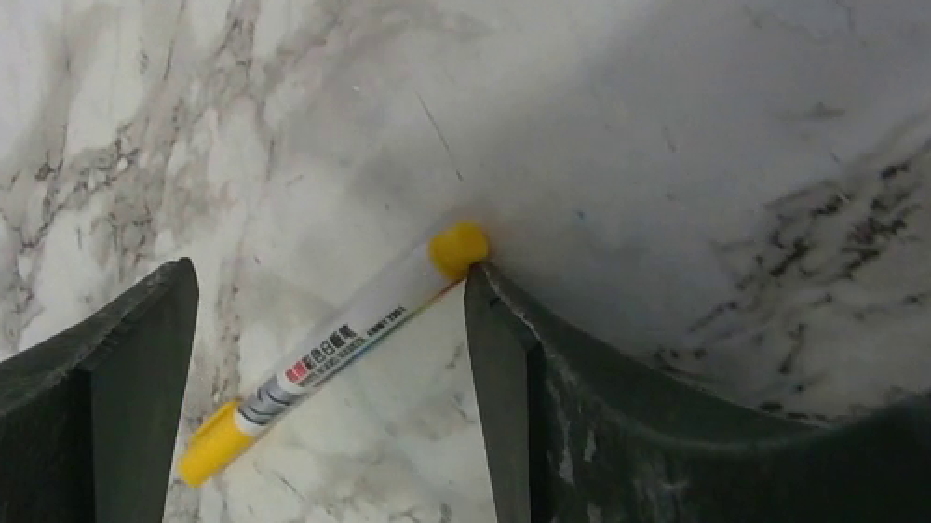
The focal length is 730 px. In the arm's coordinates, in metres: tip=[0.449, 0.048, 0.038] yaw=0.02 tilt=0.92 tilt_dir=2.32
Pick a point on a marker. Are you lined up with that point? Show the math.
Marker: pixel (412, 283)
Spot straight below the gripper: (394, 256)
Gap right in the image ≈ 0.008 m
Gap up in the image ≈ -0.004 m
Image right, in the arm's axes = (cos(yaw), sin(yaw)) = (cos(0.02), sin(0.02)) = (1.000, 0.020)
Image up, in the arm's axes = (-sin(yaw), cos(yaw)) = (-0.020, 1.000)
Move = gap right × image right + gap up × image up = 0.008 × (1.000, 0.020) + (-0.004) × (-0.020, 1.000) = (0.008, -0.004) m
New position = tip + move = (0.449, 0.048) + (0.008, -0.004) = (0.457, 0.044) m
Length of the move = √(0.008² + (-0.004)²) = 0.009 m
Lined up (within 0.02 m)? 0.009 < 0.02, so yes
